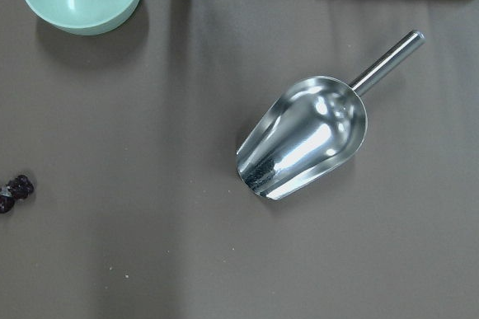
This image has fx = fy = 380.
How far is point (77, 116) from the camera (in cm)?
44.1
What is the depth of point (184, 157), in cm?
43.3
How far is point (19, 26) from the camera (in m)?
0.460
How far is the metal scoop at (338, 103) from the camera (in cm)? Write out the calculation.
Actual size ≈ 24.0 cm
Endpoints: (252, 190), (411, 31)
Size in pixels = √((411 − 252)² + (190 − 31)²) = 225 px
Distance = focal length × actual size / size in pixels = 380 × 24.0 / 225 = 40.5 cm
